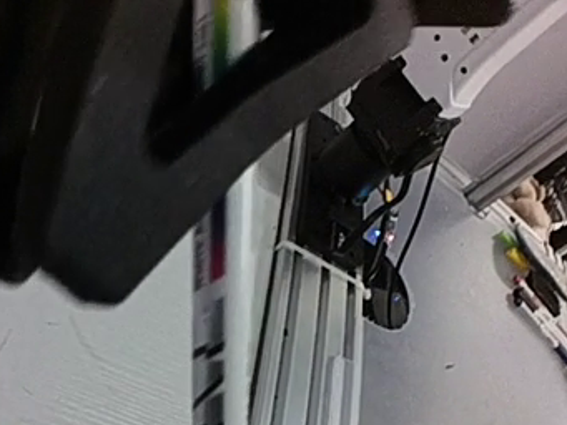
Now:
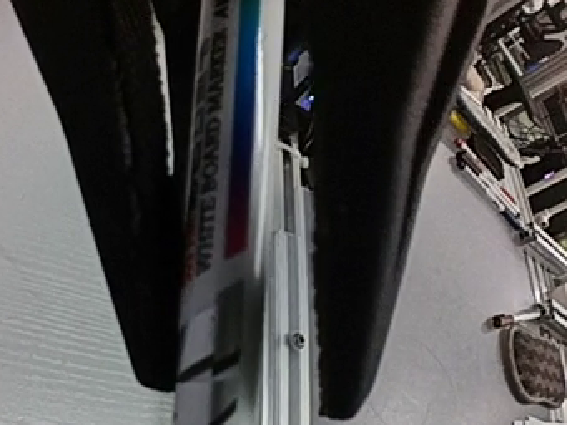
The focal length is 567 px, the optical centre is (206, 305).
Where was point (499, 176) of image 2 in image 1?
[555, 313]
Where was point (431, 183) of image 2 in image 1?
[485, 319]
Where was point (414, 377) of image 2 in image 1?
out of view
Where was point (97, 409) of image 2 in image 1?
out of view
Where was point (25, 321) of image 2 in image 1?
[100, 411]
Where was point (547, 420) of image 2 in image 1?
out of view
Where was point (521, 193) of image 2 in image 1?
out of view
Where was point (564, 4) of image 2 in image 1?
out of view
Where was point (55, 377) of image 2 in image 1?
out of view
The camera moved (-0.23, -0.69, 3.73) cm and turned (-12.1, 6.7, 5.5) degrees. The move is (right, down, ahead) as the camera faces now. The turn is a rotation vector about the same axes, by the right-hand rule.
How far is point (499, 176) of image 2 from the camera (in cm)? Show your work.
In image 1: (555, 313)
Lens distortion: too large to triangulate
Estimated depth ≈ 70.9 cm
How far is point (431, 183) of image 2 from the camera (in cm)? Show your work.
In image 1: (485, 319)
Lens distortion: too large to triangulate
Estimated depth ≈ 59.8 cm
